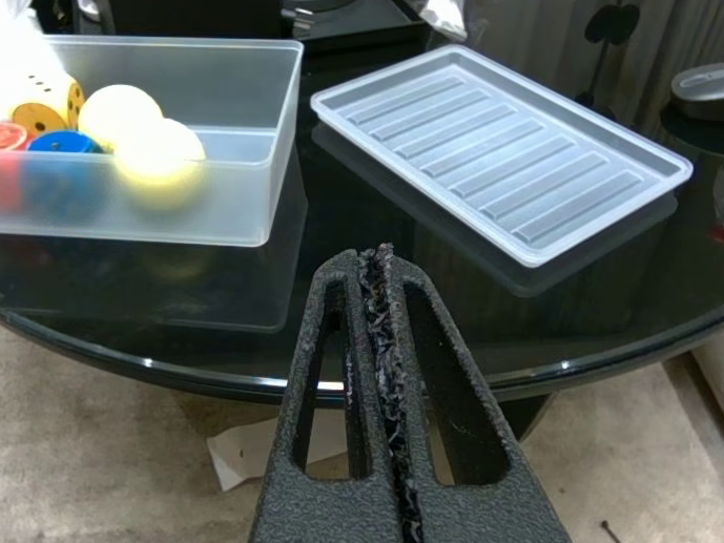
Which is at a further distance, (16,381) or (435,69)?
(16,381)

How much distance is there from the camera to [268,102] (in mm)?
554

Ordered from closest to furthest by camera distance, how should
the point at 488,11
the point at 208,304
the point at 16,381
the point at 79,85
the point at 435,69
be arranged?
the point at 208,304
the point at 79,85
the point at 435,69
the point at 488,11
the point at 16,381

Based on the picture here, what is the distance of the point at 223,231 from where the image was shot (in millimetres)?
457

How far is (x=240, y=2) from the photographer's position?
62.8 centimetres

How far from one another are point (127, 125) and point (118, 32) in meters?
0.166

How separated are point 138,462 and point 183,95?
1.497 ft

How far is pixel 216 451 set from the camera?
2.620ft

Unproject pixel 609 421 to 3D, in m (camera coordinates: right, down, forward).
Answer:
(0.302, 0.184, 0.857)

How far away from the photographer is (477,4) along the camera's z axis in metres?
0.755

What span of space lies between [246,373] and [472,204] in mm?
217

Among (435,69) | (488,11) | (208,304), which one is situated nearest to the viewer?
(208,304)

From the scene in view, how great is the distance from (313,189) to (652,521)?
1.785 feet

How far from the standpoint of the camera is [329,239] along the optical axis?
47.9 cm

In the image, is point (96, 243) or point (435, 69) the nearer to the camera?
point (96, 243)

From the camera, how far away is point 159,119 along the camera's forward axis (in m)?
0.472

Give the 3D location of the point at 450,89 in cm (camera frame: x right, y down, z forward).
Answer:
(7.7, -16.1, 62.0)

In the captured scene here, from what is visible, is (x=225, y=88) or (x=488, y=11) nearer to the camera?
(x=225, y=88)

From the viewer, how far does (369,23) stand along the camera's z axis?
0.707m

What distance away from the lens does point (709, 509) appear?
0.777 meters

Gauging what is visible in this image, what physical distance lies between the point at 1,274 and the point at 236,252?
6.30 inches

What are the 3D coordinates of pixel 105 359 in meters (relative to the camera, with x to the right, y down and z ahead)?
(-0.153, 0.052, 0.395)

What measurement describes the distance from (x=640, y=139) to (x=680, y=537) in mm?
457
